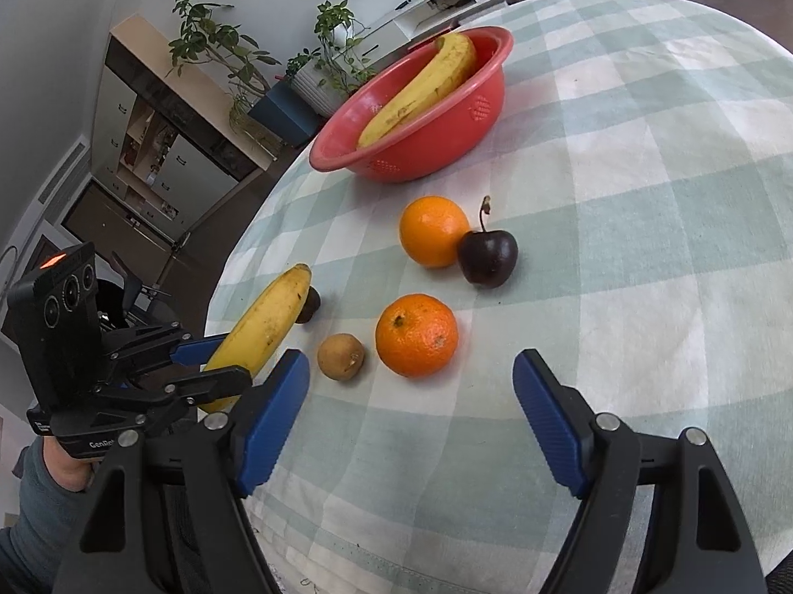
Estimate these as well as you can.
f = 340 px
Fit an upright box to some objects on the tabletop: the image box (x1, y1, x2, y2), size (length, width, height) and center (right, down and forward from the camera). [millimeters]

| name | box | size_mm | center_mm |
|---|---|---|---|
| orange fruit | [375, 294, 459, 378] | [35, 29, 29] | [13, 20, 152] |
| dark cherry | [458, 196, 518, 288] | [64, 27, 21] | [49, -34, 164] |

